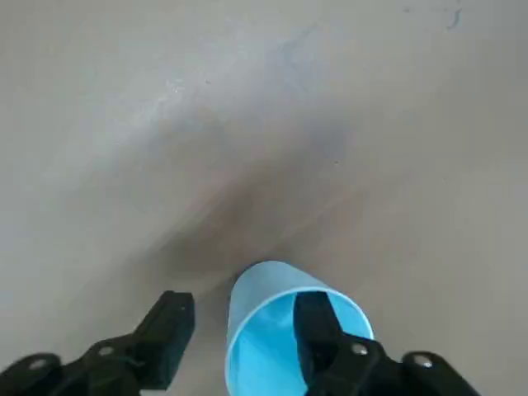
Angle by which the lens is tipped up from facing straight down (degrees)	15
